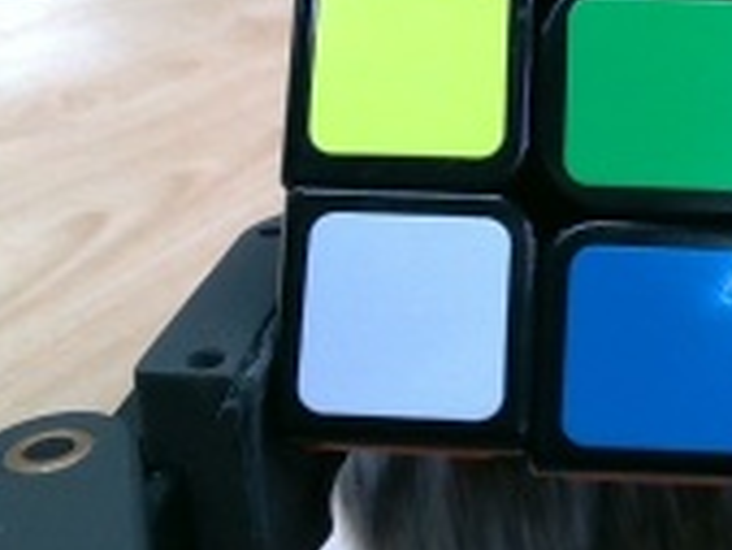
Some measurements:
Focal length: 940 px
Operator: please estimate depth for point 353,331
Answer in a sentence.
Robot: Seen from the camera, point 353,331 lies at a depth of 0.079 m.
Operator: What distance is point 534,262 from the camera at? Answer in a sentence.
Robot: The range from the camera to point 534,262 is 0.077 m.
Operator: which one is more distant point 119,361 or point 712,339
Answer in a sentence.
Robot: In terms of distance to the camera, between point 119,361 and point 712,339 the larger belongs to point 119,361.
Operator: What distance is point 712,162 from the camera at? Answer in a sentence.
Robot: By my estimate, point 712,162 is 0.074 m from the camera.
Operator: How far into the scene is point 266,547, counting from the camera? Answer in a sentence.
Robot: The distance from the camera to point 266,547 comes out to 0.078 m.
